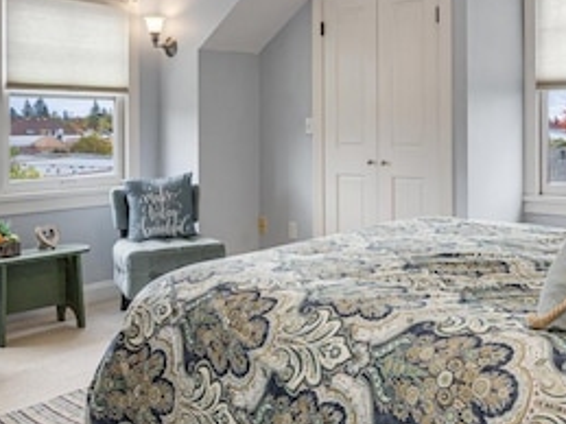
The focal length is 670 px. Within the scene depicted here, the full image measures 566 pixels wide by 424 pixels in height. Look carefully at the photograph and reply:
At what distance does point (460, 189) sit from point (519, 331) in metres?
2.86

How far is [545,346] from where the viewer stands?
1.27 m

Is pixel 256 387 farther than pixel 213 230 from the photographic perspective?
No

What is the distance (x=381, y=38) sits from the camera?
14.5ft

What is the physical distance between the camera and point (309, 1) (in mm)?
4799

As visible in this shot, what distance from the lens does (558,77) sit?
13.8 ft

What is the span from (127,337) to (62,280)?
2.54m

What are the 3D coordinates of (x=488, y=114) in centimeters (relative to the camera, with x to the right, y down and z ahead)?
(133, -62, 413)

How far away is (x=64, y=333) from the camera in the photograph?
4.32 meters

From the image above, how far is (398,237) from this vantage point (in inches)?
94.8

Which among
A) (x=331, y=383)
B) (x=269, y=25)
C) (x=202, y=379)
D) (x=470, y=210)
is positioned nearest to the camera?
(x=331, y=383)

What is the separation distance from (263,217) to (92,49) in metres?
1.76

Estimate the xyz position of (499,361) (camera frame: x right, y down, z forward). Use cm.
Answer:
(42, 28, 128)

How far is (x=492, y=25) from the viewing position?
4092mm

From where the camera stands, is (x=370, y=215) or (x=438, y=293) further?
(x=370, y=215)

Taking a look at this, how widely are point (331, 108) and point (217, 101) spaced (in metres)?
0.86

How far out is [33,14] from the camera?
458cm

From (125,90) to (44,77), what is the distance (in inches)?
23.0

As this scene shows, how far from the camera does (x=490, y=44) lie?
409 centimetres

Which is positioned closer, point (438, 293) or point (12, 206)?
point (438, 293)

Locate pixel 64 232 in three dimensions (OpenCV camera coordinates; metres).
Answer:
(-1.43, 0.11, 4.88)

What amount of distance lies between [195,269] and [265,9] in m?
3.09

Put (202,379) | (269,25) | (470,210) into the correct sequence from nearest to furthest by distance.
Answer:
1. (202,379)
2. (470,210)
3. (269,25)
